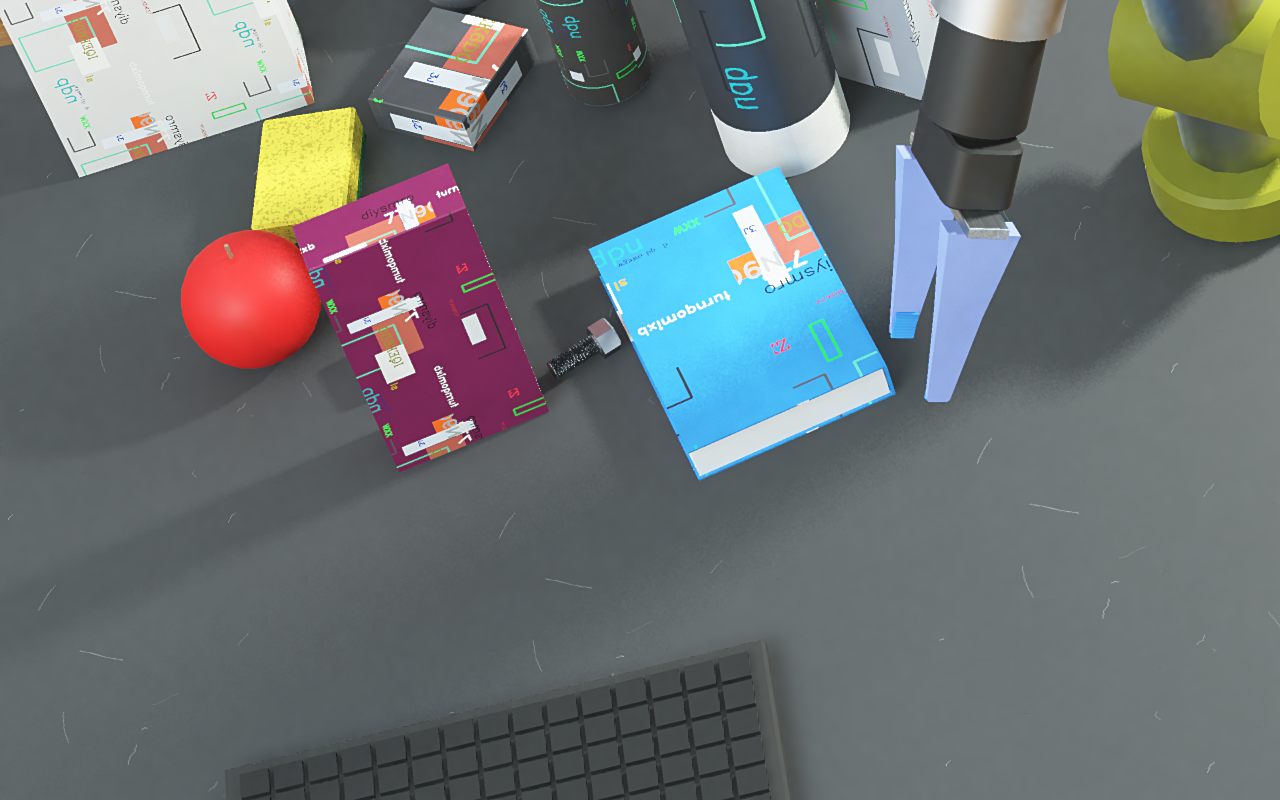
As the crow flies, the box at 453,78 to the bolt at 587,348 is 0.23 m.
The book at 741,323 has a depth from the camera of 2.71 m.
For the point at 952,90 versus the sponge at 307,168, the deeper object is the sponge at 307,168.
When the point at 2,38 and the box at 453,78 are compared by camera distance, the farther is the point at 2,38.
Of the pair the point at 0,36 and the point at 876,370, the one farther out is the point at 0,36.
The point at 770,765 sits 2.52 m from the camera.
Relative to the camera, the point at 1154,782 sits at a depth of 2.47 m.
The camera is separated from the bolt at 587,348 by 2.75 m.
